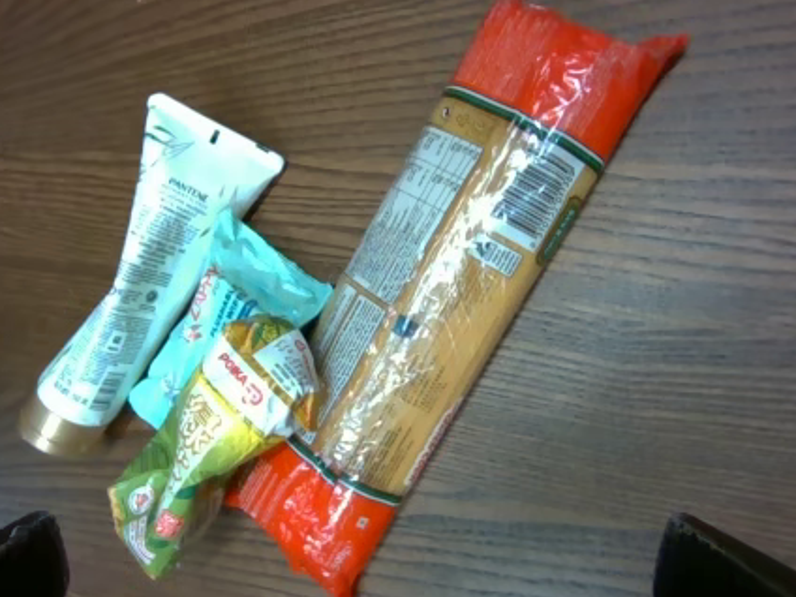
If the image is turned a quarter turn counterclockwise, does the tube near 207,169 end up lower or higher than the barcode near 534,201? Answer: lower
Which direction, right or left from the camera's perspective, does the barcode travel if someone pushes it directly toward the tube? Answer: left
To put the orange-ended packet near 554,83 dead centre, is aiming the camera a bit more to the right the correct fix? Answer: yes
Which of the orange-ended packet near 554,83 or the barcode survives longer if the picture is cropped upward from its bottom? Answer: the orange-ended packet
